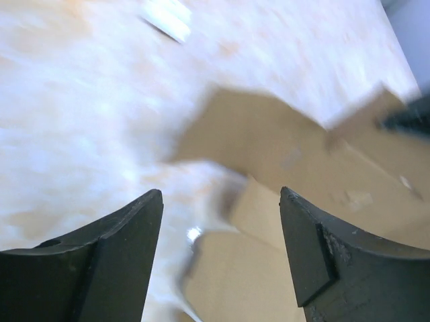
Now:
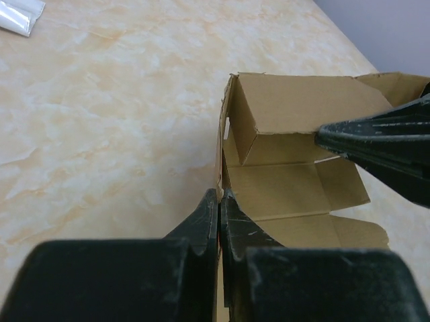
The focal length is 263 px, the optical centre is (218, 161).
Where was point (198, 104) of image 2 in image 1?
hidden
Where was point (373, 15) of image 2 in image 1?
out of view
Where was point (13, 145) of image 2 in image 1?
[171, 131]
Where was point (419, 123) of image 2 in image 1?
moved
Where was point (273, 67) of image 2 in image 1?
[343, 94]
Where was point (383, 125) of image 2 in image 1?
moved
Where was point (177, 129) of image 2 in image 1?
hidden
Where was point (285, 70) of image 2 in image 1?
[352, 99]
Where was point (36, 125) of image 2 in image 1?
[184, 118]
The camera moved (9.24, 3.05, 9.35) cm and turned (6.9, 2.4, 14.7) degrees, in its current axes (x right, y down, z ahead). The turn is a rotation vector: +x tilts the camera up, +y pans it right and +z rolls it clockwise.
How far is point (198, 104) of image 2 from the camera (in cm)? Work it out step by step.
In image 1: hidden, so can't triangulate
Estimated depth ≈ 30.1 cm
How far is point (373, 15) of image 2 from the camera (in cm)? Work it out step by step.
In image 1: out of view, so can't triangulate
Estimated depth ≈ 60.0 cm
